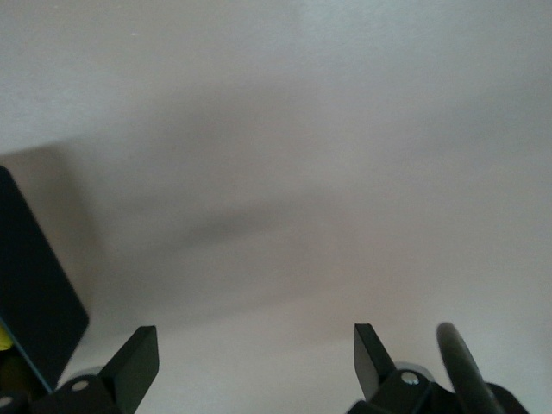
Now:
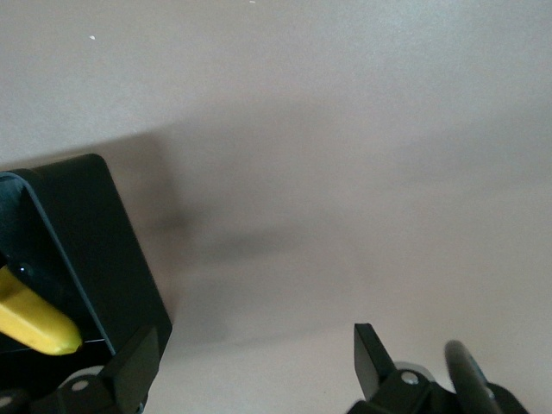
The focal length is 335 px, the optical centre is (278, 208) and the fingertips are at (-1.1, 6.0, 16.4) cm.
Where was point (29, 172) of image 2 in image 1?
out of view
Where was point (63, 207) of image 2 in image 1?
out of view
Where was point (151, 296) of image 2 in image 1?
[68, 298]
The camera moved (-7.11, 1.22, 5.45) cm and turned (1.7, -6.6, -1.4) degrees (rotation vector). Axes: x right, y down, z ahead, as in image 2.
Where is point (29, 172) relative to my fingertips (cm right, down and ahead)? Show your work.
Match in image 1: out of view, so can't triangulate
Depth: about 23.9 cm
Right of the camera: about -18.0 cm
Down from the camera: about -2.6 cm
Offset = (right, down, depth) - fingertips = (-18.0, -2.6, 23.9) - (-1.1, 6.0, 16.4) = (-16.9, -8.6, 7.5) cm
Between the fingers? no
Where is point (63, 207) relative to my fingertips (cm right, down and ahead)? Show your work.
Match in image 1: out of view, so can't triangulate
Depth: about 25.7 cm
Right of the camera: about -16.7 cm
Down from the camera: about -0.1 cm
Offset = (right, down, depth) - fingertips = (-16.7, -0.1, 25.7) - (-1.1, 6.0, 16.4) = (-15.6, -6.1, 9.3) cm
Between the fingers? no
